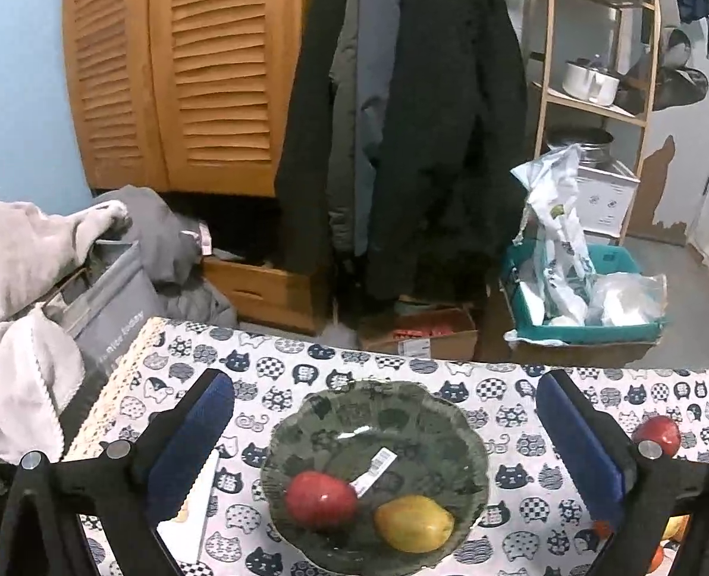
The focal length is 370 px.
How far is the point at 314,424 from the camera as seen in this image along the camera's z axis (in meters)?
0.447

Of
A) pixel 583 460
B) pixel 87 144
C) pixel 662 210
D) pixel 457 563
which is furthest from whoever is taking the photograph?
pixel 662 210

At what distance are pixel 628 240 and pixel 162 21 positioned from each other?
82.49 inches

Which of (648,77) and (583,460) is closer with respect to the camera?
(583,460)

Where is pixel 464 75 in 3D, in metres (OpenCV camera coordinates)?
(0.177, -0.351, 0.511)

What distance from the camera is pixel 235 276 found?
0.966 meters

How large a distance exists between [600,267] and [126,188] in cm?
120.0

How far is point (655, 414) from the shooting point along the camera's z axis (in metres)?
0.395

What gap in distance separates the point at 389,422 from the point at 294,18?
68.7 centimetres

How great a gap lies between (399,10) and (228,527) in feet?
2.551

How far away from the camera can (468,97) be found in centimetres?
53.0

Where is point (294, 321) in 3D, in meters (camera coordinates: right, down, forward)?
(-0.167, 0.094, 1.008)

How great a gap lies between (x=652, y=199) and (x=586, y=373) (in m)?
1.584

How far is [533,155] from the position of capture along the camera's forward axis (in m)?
0.728

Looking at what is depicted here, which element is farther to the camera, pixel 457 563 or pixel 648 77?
pixel 648 77

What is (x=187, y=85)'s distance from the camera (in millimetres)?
657

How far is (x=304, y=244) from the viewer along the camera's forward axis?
723mm

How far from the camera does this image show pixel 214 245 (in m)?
1.011

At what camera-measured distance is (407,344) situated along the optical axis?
0.828 m

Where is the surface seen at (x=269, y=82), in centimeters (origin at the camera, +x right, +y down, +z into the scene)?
(-17.5, -39.9, 62.2)

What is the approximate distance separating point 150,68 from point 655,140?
1988mm

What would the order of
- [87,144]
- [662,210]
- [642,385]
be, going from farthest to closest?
1. [662,210]
2. [87,144]
3. [642,385]

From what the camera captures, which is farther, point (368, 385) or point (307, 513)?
point (368, 385)
